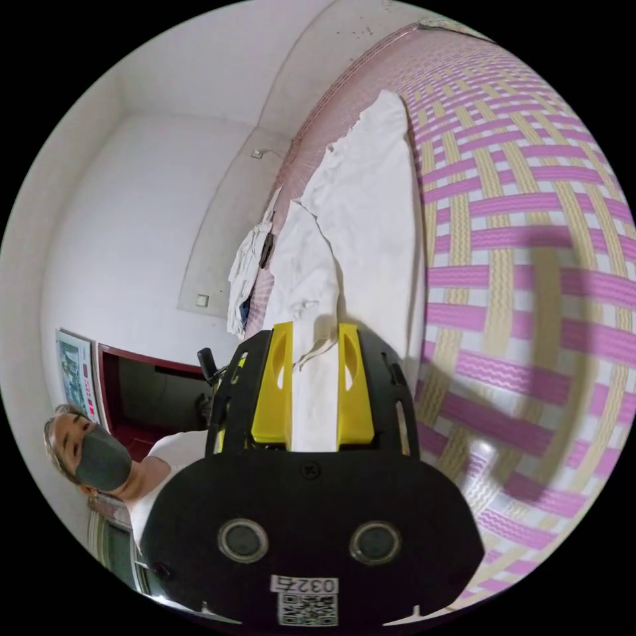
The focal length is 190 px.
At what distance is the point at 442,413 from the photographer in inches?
4.37

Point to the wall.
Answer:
[222,265]

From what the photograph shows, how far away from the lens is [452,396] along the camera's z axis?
10.8cm

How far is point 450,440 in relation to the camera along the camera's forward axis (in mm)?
98

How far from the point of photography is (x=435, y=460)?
0.102 m

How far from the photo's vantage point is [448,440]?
10.0 cm

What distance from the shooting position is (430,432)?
114 millimetres

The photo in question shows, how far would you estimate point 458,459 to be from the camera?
0.088 metres

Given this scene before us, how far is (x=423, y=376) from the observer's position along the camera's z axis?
0.435ft

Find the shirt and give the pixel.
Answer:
(371,212)
